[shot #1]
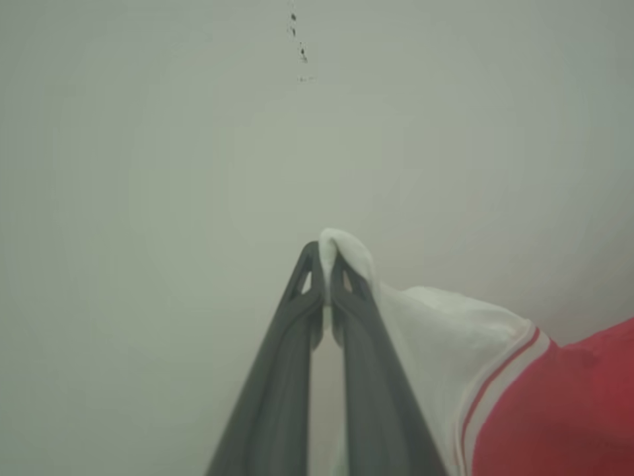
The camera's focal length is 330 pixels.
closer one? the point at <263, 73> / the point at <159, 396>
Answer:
The point at <159, 396>.
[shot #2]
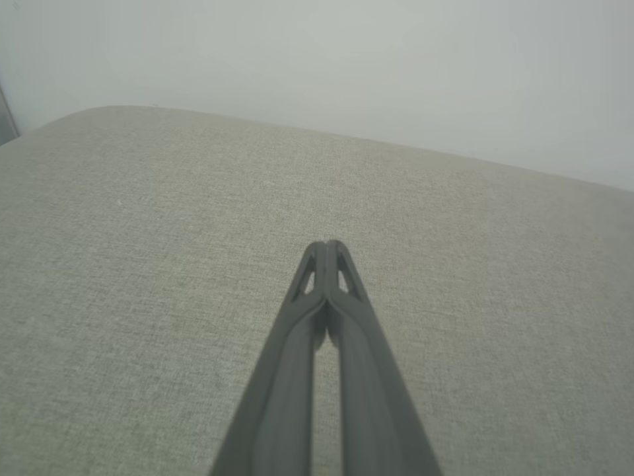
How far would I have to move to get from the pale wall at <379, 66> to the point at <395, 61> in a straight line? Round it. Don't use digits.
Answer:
Three centimetres.
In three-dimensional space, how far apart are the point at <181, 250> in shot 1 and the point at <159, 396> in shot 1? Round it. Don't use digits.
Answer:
Thirteen centimetres.
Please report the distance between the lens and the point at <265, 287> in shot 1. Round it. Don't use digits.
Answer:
Twenty-eight centimetres.
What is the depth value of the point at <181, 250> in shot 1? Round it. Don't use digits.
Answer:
Twenty-nine centimetres.
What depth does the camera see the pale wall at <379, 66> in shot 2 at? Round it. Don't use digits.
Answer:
Fifty-five centimetres.
